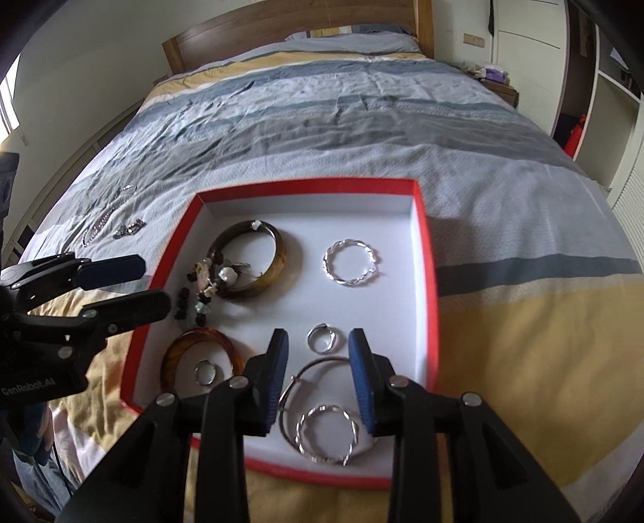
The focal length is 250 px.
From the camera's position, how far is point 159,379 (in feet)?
0.514

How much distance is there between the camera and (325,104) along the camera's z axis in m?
0.409

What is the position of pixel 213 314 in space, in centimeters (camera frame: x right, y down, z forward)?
(-8.4, 3.5, 18.3)

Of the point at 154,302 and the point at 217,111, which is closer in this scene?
the point at 154,302

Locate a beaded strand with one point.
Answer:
(201,297)

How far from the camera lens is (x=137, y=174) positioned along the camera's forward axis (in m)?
0.385

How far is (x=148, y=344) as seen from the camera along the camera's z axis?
0.514ft

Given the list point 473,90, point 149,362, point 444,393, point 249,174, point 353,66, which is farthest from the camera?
point 353,66

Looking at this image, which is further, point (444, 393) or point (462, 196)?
point (462, 196)

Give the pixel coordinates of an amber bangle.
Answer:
(180, 345)

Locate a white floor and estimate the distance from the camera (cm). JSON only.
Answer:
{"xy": [392, 305], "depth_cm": 16.5}

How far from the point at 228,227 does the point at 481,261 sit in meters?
0.228

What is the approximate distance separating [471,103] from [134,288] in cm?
69.2

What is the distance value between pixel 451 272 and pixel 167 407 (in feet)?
0.609

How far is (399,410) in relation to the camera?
0.067 metres

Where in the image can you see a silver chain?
[106, 217]

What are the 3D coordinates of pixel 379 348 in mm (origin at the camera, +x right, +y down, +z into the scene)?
(40, 50, 152)

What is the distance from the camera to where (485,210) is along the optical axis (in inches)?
7.54

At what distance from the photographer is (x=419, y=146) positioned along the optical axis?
0.854 feet

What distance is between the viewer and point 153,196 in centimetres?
31.4

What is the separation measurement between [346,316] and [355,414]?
68mm

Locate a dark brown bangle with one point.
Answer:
(279, 258)
